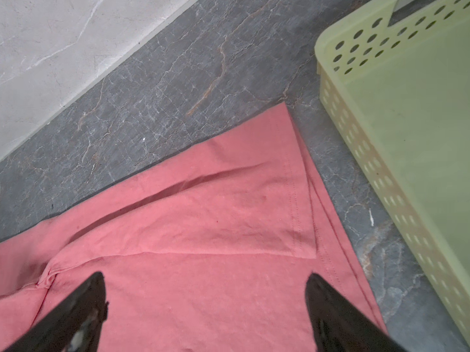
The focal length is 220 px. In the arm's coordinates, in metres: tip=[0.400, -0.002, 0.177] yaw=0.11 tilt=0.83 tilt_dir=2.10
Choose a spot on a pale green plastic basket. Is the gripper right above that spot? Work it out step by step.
Pale green plastic basket: at (425, 82)
Where the gripper would land: (264, 247)
Gap right in the picture: about 0.163 m
Gap up in the picture: about 0.143 m
Picture right, in the arm's axes = (cos(yaw), sin(yaw)) = (cos(0.11), sin(0.11)) = (0.994, 0.110)
Picture up, in the arm's axes = (-sin(yaw), cos(yaw)) = (-0.110, 0.994)
Move = gap right * picture right + gap up * picture up = 0.163 * (0.994, 0.110) + 0.143 * (-0.110, 0.994) = (0.146, 0.160) m
New position = tip + move = (0.400, -0.002) + (0.146, 0.160) = (0.546, 0.158) m
Length of the move = sqrt(0.146^2 + 0.160^2) = 0.217 m
Lined up (within 0.02 m)? 0.217 >= 0.02, so no
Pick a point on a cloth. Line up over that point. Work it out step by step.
Cloth: at (208, 238)
Where the gripper would land: (264, 247)
Gap right in the picture: about -0.068 m
Gap up in the picture: about 0.007 m
Picture right, in the arm's axes = (cos(yaw), sin(yaw)) = (cos(0.11), sin(0.11)) = (0.994, 0.110)
Picture up, in the arm's axes = (-sin(yaw), cos(yaw)) = (-0.110, 0.994)
Move = gap right * picture right + gap up * picture up = -0.068 * (0.994, 0.110) + 0.007 * (-0.110, 0.994) = (-0.068, -0.001) m
New position = tip + move = (0.400, -0.002) + (-0.068, -0.001) = (0.332, -0.003) m
Length of the move = sqrt((-0.068)^2 + (-0.001)^2) = 0.068 m
Lined up to begin with (within 0.02 m)? 0.068 >= 0.02, so no
